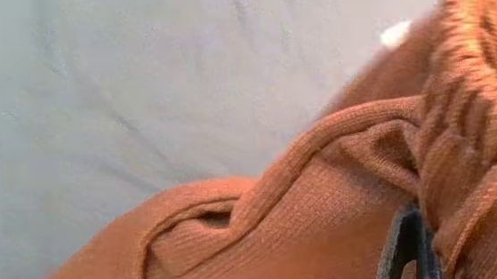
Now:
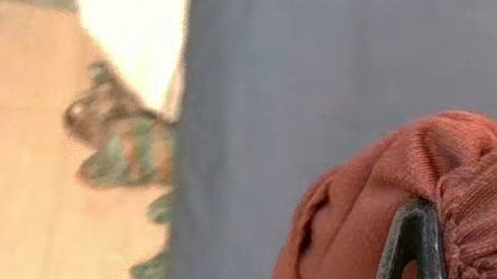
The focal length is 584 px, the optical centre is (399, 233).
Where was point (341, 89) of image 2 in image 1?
[8, 66]
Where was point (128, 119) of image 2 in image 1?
out of view
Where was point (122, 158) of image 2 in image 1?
out of view
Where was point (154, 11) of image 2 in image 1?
out of view
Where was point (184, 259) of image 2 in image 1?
out of view
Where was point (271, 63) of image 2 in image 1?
out of view
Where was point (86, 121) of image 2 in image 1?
out of view
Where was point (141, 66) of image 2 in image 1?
out of view
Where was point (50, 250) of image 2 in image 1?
out of view
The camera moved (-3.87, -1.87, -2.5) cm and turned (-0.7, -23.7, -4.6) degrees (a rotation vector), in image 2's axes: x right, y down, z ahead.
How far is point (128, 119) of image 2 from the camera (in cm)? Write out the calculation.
Same point in image 1: out of view, so can't triangulate
Depth by eye ≈ 114.1 cm
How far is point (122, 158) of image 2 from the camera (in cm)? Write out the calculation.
Same point in image 1: out of view, so can't triangulate
Depth by eye ≈ 113.0 cm
